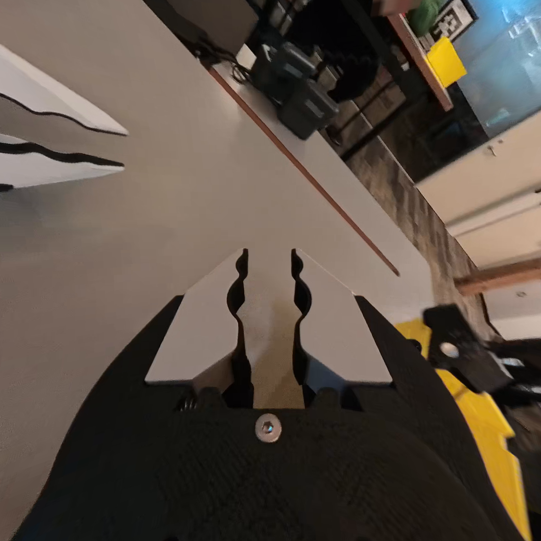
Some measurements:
How far from the camera would you say pixel (37, 343) is?
approx. 15.2 cm
How far from the camera would you say pixel (121, 257) is?
approx. 20.0 cm
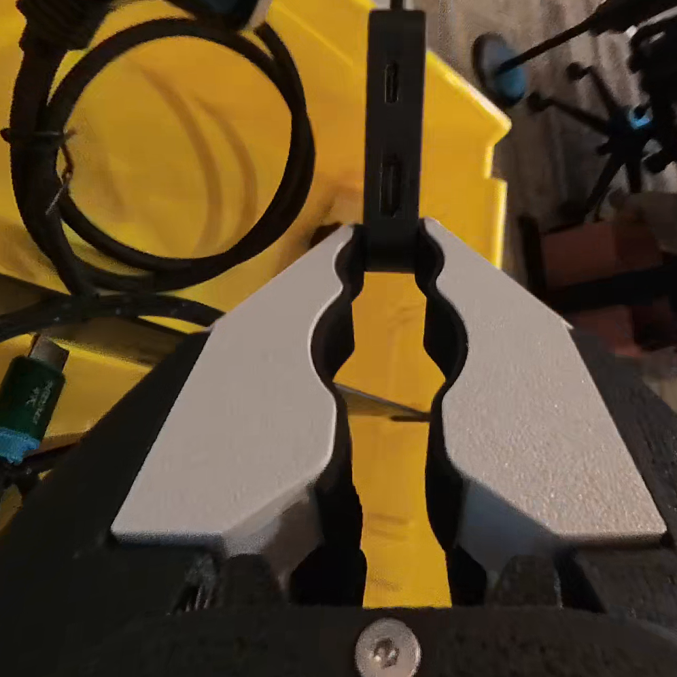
How far from the camera would you say pixel (302, 113) is?
approx. 23.1 cm
How far from the camera would you say pixel (259, 338) is?
approx. 9.7 cm
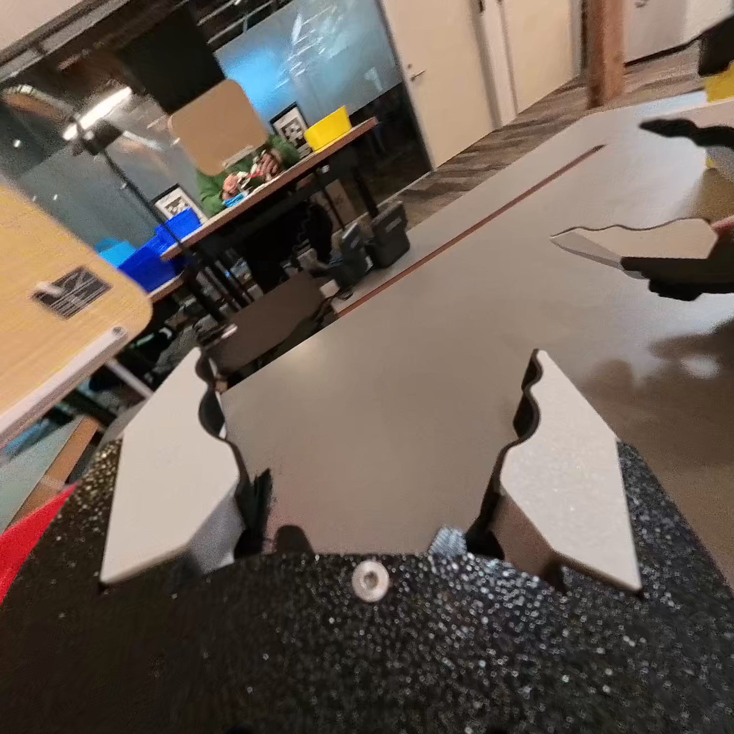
How far from the camera would you say pixel (606, 258) is?
approx. 21.4 cm
How far from the camera would you say pixel (19, 443) is?
approx. 310.0 cm
